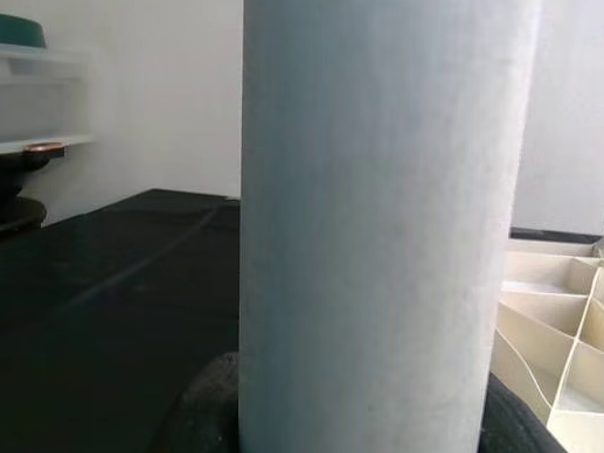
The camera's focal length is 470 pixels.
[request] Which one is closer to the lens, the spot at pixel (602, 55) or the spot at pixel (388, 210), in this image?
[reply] The spot at pixel (388, 210).
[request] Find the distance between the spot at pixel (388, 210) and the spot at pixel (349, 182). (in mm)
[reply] ~5 mm.
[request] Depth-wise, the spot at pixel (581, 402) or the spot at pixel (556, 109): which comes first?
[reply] The spot at pixel (581, 402).
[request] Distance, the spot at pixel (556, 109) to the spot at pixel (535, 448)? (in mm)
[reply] ~661 mm.
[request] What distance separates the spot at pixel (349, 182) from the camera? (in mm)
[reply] ~51 mm.
